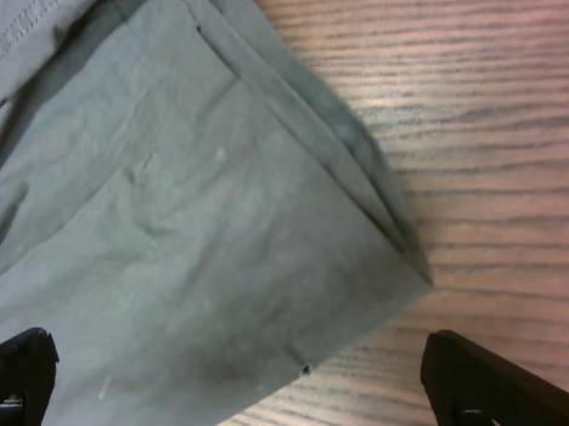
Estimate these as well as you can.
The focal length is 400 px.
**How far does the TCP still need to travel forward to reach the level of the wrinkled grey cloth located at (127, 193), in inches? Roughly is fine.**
4

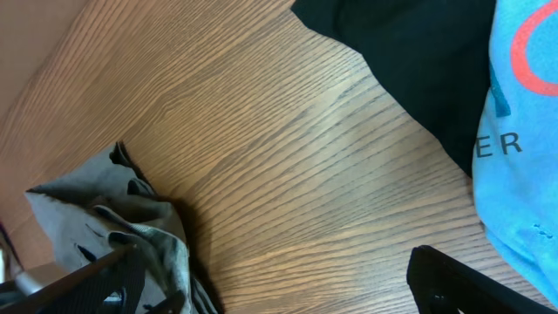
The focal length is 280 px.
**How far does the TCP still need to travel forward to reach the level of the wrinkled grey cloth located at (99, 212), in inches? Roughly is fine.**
9

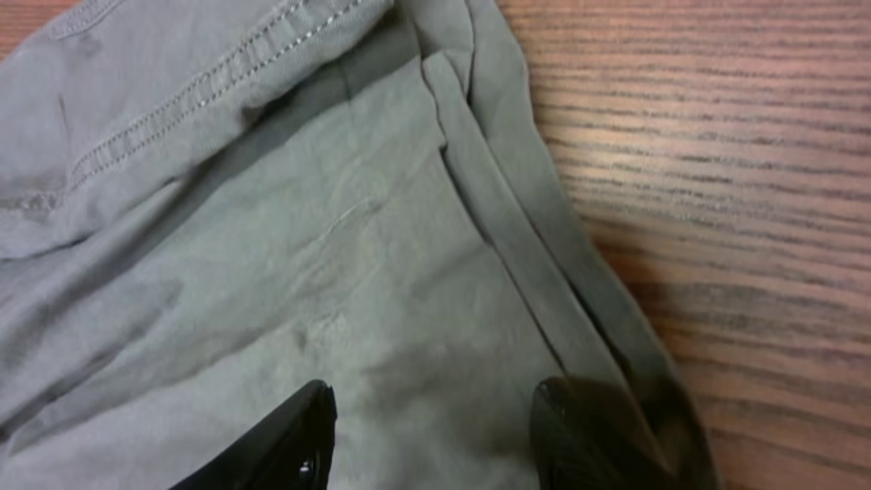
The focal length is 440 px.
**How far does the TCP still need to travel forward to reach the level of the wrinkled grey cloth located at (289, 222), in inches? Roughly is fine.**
3

